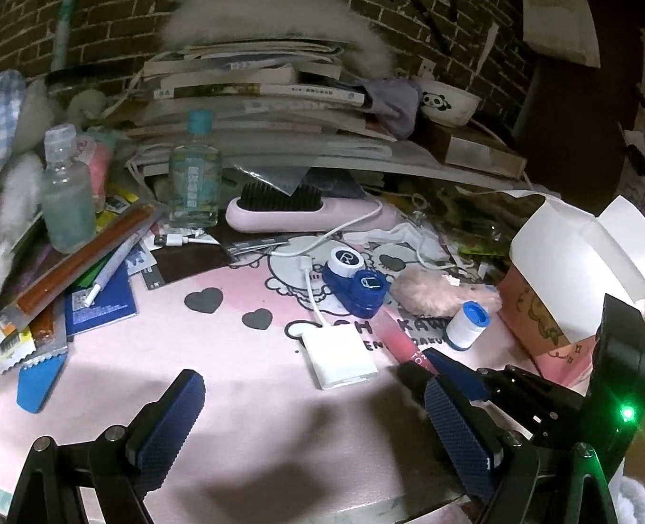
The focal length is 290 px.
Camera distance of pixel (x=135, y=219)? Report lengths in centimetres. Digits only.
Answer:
22.9
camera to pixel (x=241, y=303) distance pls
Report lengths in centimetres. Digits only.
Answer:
20.9
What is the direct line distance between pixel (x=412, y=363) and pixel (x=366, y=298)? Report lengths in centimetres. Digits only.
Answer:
6.1
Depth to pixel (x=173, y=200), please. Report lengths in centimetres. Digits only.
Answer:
24.7
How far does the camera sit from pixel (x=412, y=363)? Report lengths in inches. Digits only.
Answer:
7.3
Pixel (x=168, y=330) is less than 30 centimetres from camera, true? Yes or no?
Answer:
yes
